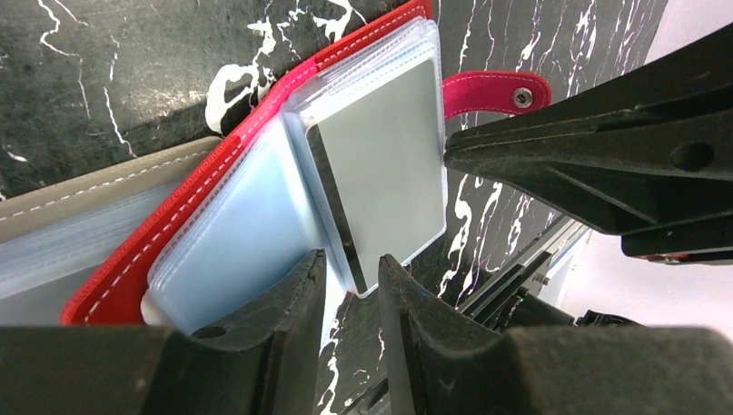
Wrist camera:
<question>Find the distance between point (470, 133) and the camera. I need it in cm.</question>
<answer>Roughly 16 centimeters from the viewpoint.</answer>
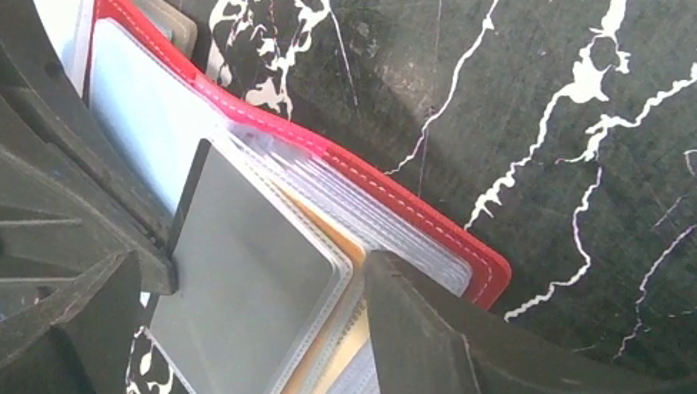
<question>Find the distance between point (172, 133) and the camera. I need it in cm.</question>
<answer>Roughly 18 centimeters from the viewpoint.</answer>
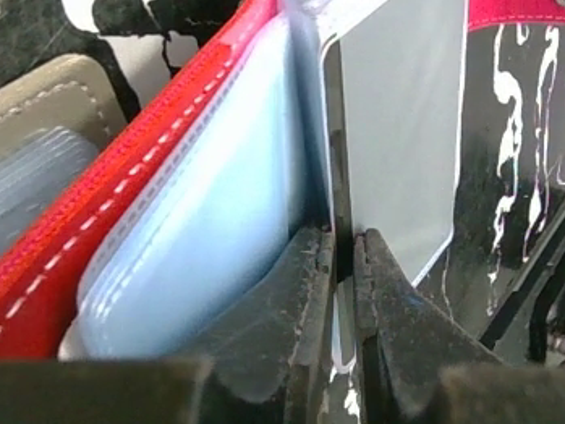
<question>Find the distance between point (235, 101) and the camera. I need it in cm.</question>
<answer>Roughly 10 centimeters from the viewpoint.</answer>
